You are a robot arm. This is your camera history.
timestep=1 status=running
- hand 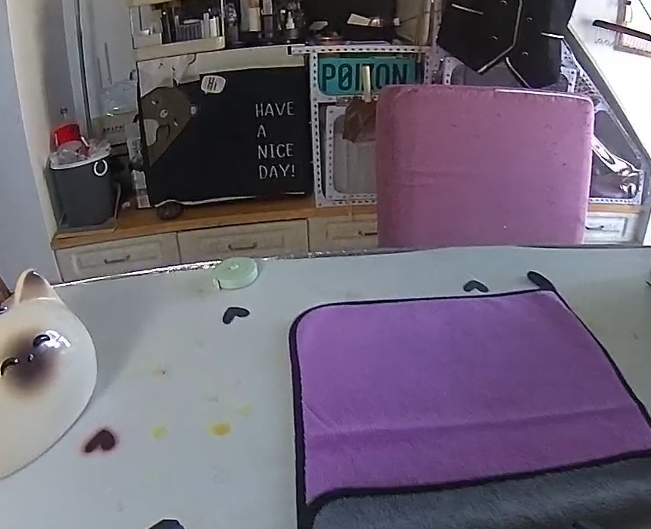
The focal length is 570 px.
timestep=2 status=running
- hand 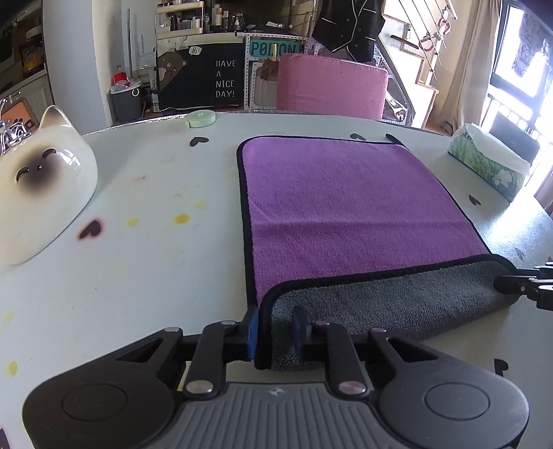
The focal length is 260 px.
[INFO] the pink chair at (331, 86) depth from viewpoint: 4 ft.
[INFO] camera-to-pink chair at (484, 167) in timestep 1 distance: 6 ft.
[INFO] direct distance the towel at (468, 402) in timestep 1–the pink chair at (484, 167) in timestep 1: 5 ft.
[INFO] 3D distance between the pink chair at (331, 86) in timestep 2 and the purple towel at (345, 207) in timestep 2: 5 ft.
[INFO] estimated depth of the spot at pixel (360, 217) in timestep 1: 7 ft.
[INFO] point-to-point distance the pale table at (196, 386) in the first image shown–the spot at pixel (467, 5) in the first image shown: 6 ft.
